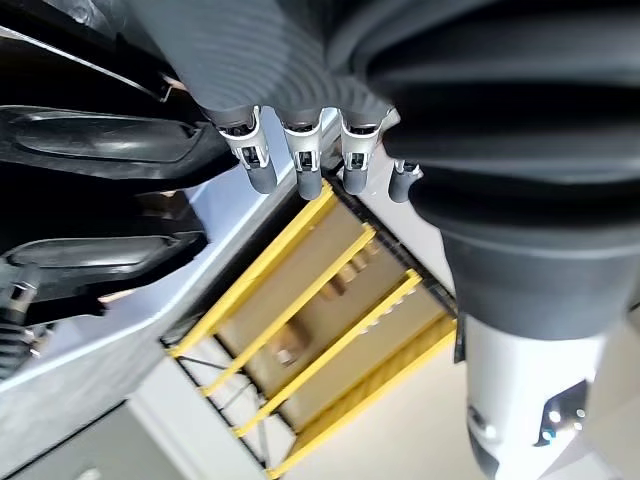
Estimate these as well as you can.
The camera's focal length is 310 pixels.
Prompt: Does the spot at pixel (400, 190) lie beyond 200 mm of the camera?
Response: no

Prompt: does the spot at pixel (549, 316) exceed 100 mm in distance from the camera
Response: no

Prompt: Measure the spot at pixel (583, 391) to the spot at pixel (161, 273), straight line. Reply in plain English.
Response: About 421 mm, straight-line.

